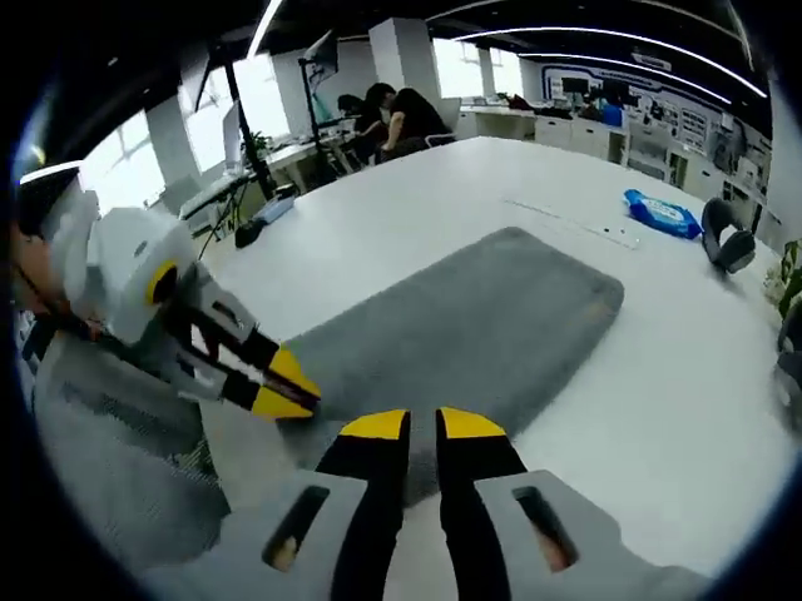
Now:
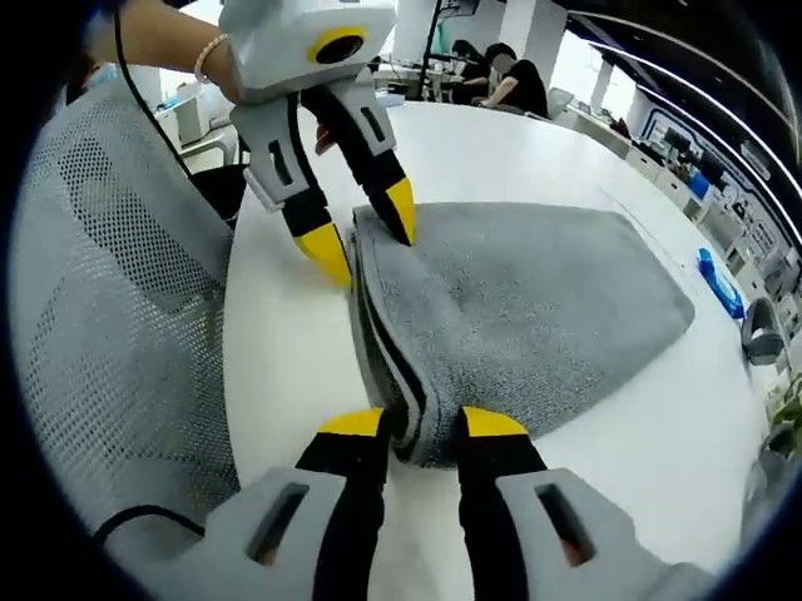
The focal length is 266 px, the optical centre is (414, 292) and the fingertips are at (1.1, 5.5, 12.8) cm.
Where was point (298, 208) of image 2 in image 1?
[233, 391]
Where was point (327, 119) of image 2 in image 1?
[199, 323]
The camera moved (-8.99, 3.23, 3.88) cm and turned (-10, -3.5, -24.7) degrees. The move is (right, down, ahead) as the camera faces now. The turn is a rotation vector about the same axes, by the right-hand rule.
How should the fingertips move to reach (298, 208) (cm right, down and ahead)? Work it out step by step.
Match in image 1: (233, 391)
Lens distortion: too large to triangulate
Estimated depth ≈ 13.3 cm
Right of the camera ≈ -6.5 cm
Down from the camera ≈ -4.7 cm
Offset = (right, down, depth) - fingertips = (-6.5, -4.7, 13.3) - (1.1, 5.5, 12.8) = (-7.6, -10.2, 0.5) cm
If I closed now, would that point be between the fingertips? no
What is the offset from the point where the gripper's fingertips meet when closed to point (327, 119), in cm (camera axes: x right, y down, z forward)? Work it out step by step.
Match in image 1: (199, 323)
Lens distortion: too large to triangulate
Estimated depth ≈ 13.8 cm
Right of the camera ≈ -5.6 cm
Down from the camera ≈ -11.1 cm
Offset = (right, down, depth) - fingertips = (-5.6, -11.1, 13.8) - (1.1, 5.5, 12.8) = (-6.7, -16.6, 1.0) cm
If I closed now, would that point be between the fingertips? no
